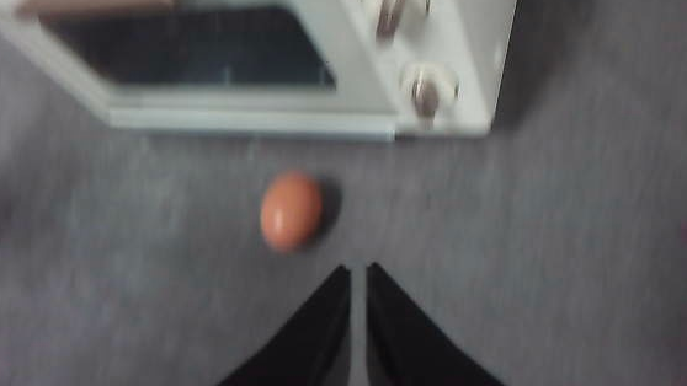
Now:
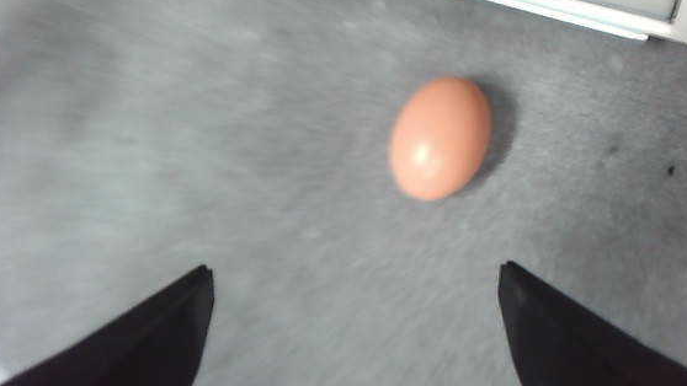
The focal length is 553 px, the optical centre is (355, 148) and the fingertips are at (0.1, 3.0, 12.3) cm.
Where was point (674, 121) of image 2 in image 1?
[424, 176]
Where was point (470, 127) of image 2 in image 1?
[307, 201]
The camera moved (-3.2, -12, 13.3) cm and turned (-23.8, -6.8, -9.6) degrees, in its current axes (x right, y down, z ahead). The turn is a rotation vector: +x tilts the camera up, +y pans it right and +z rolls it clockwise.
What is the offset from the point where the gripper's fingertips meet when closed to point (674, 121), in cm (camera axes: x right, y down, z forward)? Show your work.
In image 1: (424, 176)
Lens distortion: small
With the camera's turn undone = (424, 176) rotated by (23.8, 6.8, 9.6) degrees = (514, -46)
Shift in y = -46 - 121 = -167 px
Pixels from centre = -46 - 148 = -194 px
Depth = (focal length · move down - pixels from centre · move ahead) / shift = (553 · (-12) - (-194) · 13.3) / (-167) = (-6636 - (-2580.2)) / (-167) = -4055.8 / (-167) = 24.3 cm
Right of the camera = (x - centre x) · depth / focal length = (674 - 355) · 24.3 / 553 = 14.0 cm
Down from the camera = (y - centre y) · depth / focal length = (121 - 148) · 24.3 / 553 = -1.2 cm
From the fingertips = (right, down, depth) - fingertips = (14.0, -1.2, 24.3) - (0.1, 3.0, 12.3) = (13.9, -4.2, 12.0) cm
Would the fingertips close on that exact spot? no
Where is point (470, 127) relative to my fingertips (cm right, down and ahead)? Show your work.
In image 1: (307, 201)
Lens distortion: small
With the camera's turn undone = (307, 201) rotated by (23.8, 6.8, 9.6) degrees = (384, -38)
Shift in y = -38 - 127 = -165 px
Pixels from centre = -38 - 148 = -186 px
Depth = (focal length · move down - pixels from centre · move ahead) / shift = (553 · (-12) - (-186) · 13.3) / (-165) = (-6636 - (-2473.8)) / (-165) = -4162.2 / (-165) = 25.2 cm
Right of the camera = (x - centre x) · depth / focal length = (470 - 355) · 25.2 / 553 = 5.2 cm
Down from the camera = (y - centre y) · depth / focal length = (127 - 148) · 25.2 / 553 = -1.0 cm
From the fingertips = (right, down, depth) - fingertips = (5.2, -1.0, 25.2) - (0.1, 3.0, 12.3) = (5.1, -4.0, 12.9) cm
Would the fingertips close on that exact spot? no
